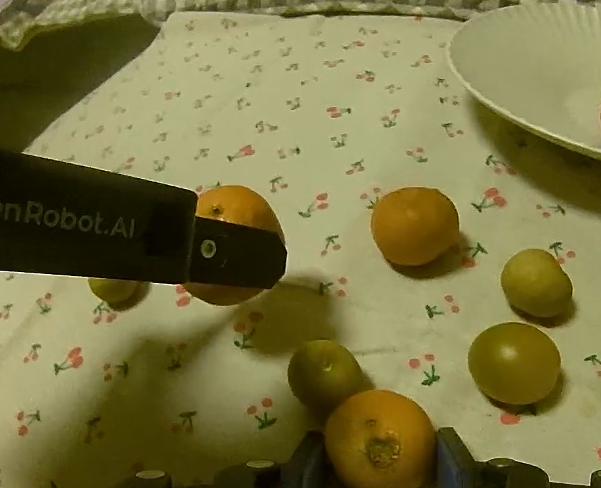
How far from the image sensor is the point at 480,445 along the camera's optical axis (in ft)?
0.496

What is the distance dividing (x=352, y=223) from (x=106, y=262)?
0.158m

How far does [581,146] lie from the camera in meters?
0.188

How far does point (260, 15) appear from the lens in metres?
0.469

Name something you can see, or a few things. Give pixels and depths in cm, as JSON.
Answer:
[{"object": "smaller orange", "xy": [380, 443], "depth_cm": 12.0}, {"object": "white ribbed plate", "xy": [523, 56], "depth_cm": 29.3}]

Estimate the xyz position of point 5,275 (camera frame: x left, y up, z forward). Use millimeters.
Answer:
(190, -12, 283)

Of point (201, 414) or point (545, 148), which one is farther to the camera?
point (545, 148)

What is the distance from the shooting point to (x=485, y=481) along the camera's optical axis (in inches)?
3.55

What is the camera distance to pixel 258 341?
20.3 centimetres

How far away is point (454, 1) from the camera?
378 mm

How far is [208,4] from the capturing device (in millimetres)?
500

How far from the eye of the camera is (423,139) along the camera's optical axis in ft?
0.891

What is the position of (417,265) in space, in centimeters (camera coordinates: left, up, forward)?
(-4.8, -0.9, 20.4)

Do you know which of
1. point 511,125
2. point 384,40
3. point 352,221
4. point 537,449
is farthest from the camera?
point 384,40

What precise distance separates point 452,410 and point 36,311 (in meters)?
0.220

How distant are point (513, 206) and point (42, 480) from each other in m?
0.249

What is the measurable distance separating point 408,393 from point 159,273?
108 millimetres

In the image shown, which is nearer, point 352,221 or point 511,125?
point 352,221
